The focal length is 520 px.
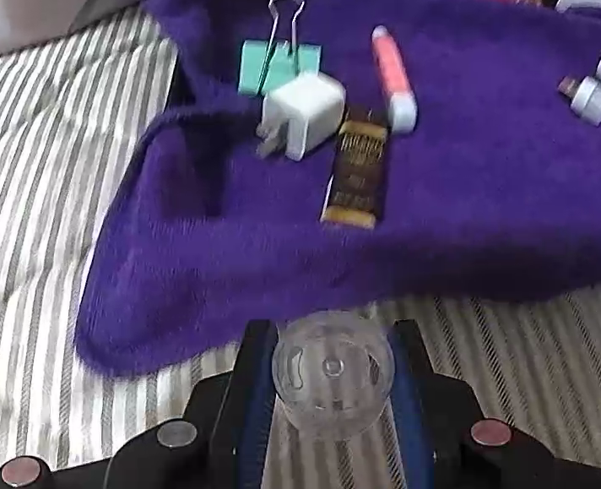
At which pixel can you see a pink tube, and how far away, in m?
[395, 78], 0.258 m

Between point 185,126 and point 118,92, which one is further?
point 118,92

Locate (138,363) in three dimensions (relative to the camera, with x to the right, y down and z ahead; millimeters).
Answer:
(-56, 42, 172)

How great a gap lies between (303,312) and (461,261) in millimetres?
60

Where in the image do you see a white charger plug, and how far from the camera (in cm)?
(302, 116), 21.9 cm

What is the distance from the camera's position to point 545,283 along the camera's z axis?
195mm

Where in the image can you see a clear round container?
(333,377)

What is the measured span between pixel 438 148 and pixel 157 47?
17.8cm

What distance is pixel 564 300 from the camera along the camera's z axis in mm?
206

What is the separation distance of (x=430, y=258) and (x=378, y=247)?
0.021 metres

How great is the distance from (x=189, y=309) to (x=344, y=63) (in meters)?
0.182

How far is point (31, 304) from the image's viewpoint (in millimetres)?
184

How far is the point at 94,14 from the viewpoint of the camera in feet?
0.976

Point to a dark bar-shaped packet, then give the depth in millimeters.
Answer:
(359, 175), 220 millimeters

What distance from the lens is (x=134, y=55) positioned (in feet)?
0.944

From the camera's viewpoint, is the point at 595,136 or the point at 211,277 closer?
the point at 211,277

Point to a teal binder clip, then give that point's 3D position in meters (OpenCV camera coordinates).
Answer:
(277, 57), at (-0.013, -0.096, 0.257)

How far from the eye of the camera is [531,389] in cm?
18.1

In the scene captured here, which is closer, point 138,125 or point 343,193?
point 343,193

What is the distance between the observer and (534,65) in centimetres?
31.6

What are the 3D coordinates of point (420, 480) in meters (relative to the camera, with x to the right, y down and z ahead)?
(0.019, 0.038, 0.076)

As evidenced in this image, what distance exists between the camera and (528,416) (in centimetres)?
17.4
